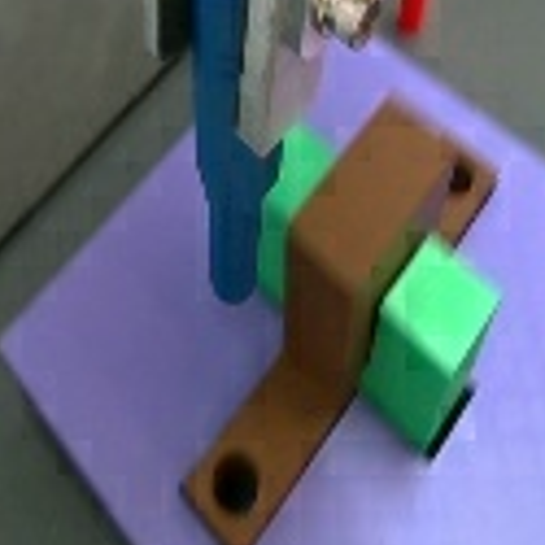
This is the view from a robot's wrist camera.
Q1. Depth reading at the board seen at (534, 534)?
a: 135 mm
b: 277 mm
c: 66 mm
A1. b

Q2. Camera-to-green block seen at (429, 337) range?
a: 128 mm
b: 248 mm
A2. b

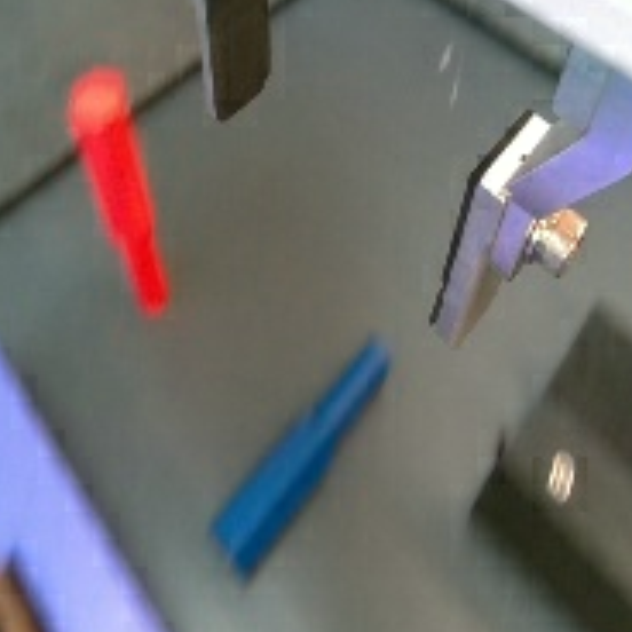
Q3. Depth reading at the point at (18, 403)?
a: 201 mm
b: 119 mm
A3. a

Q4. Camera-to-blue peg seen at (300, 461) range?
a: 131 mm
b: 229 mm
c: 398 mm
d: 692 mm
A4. b

